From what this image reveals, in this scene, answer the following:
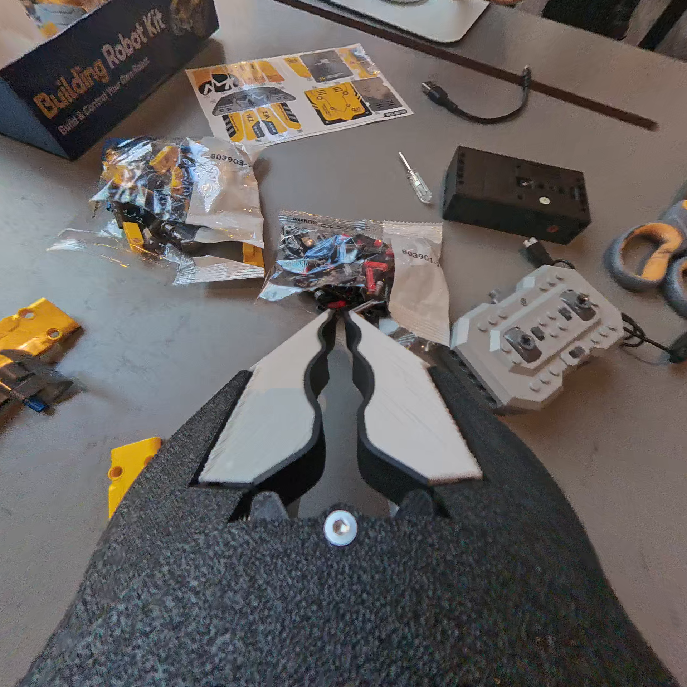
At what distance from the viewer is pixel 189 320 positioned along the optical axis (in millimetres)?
189

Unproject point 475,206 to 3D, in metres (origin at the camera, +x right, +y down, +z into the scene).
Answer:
(0.101, -0.105, 0.222)

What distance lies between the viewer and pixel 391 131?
0.275 metres

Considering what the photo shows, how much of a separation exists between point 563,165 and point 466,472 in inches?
13.44

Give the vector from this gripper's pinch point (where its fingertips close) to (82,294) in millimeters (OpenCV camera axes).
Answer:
(-171, -18, 37)

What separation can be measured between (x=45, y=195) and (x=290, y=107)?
21.6 centimetres

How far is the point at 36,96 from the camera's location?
0.638 feet

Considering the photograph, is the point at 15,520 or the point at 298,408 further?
the point at 15,520

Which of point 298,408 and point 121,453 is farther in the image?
point 121,453

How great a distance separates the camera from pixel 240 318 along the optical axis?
19.2 cm

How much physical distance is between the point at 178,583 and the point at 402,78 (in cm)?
42.4

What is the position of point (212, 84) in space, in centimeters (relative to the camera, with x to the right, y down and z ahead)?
(-12.7, -25.1, 28.0)

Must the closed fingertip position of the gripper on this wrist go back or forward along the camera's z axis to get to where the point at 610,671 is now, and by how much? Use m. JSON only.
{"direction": "back", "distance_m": 0.115}

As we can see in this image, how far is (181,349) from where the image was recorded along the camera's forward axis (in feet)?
0.594

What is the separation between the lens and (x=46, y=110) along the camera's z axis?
202mm

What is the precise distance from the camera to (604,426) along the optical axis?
18.2 cm

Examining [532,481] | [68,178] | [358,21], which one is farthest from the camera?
[358,21]

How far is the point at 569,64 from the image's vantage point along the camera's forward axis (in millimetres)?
345

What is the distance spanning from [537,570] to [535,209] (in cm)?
24.5

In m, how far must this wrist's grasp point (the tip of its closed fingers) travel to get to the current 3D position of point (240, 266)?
0.087

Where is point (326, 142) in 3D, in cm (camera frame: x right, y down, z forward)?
(-1.5, -18.3, 26.2)

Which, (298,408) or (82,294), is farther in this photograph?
(82,294)

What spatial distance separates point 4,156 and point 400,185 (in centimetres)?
31.7

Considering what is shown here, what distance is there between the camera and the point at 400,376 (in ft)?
0.307

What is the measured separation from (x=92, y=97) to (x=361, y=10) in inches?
12.83

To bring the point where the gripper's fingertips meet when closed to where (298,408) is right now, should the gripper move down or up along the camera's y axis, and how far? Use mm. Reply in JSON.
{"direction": "down", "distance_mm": 32}

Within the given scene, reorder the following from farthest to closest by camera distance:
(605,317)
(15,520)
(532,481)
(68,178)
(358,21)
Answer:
(358,21), (68,178), (605,317), (15,520), (532,481)
